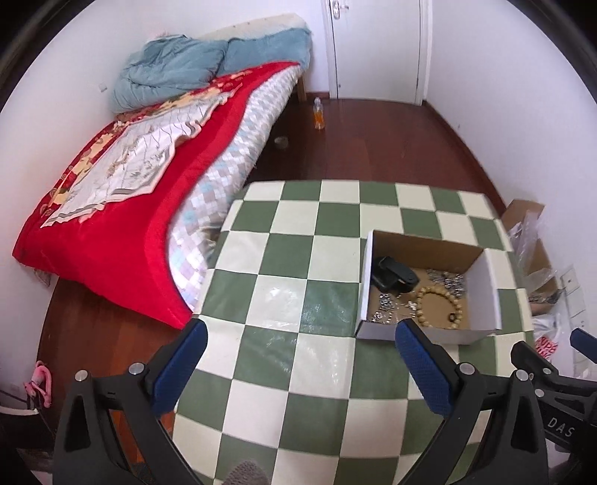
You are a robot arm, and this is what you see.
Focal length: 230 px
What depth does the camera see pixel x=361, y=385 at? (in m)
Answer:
0.24 metres
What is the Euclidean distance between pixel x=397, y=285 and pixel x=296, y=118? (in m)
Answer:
1.78 metres
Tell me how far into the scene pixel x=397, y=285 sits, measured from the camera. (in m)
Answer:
0.29 metres
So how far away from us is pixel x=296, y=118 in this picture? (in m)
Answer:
1.64 metres
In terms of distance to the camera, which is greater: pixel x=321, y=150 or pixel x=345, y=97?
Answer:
pixel x=345, y=97
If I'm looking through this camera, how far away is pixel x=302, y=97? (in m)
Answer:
1.84 metres
